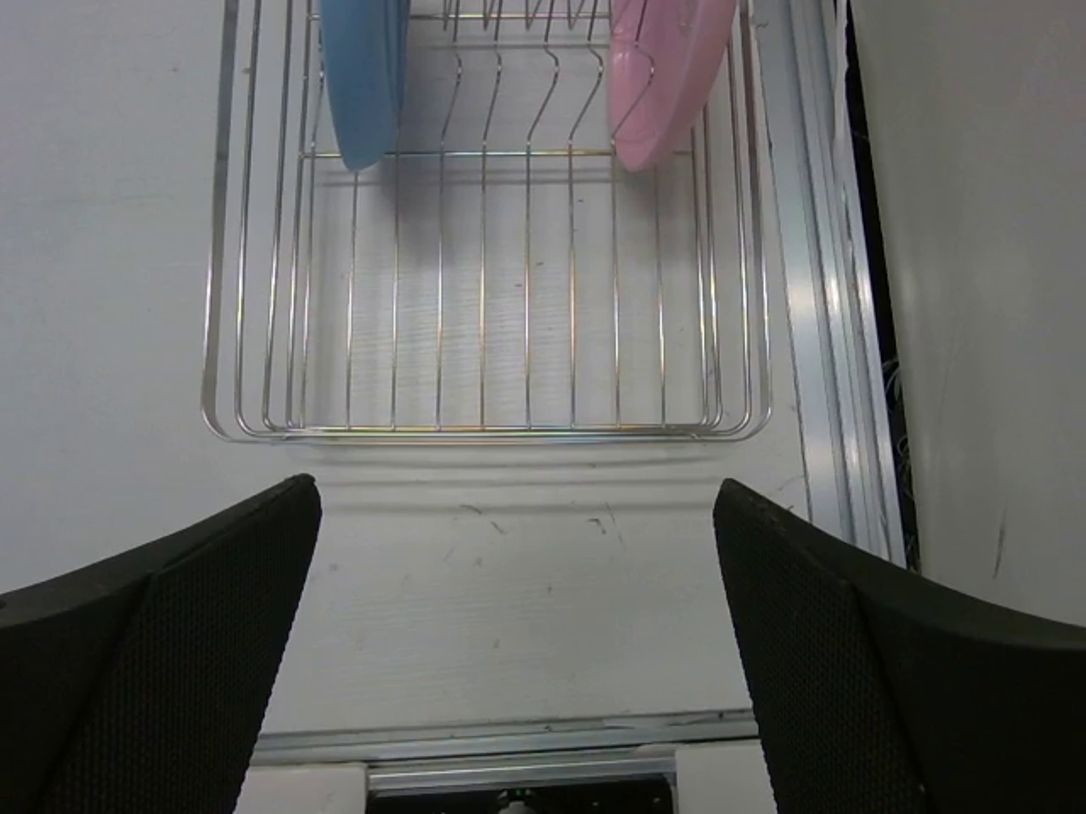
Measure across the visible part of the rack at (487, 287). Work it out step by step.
Physical size ≈ 40.0 cm
Opposite edges: (214, 221), (761, 221)
Apparent size = 761 - 214 = 547 px
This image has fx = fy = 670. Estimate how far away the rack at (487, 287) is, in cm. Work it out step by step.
Distance = focal length * physical size / apparent size = 670 * 40.0 / 547 = 49.0 cm
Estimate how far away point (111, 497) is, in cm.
46.1
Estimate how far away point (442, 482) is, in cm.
46.1
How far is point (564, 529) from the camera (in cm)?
45.6
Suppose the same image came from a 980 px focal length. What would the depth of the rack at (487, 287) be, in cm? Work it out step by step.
Distance = focal length * physical size / apparent size = 980 * 40.0 / 547 = 71.7 cm
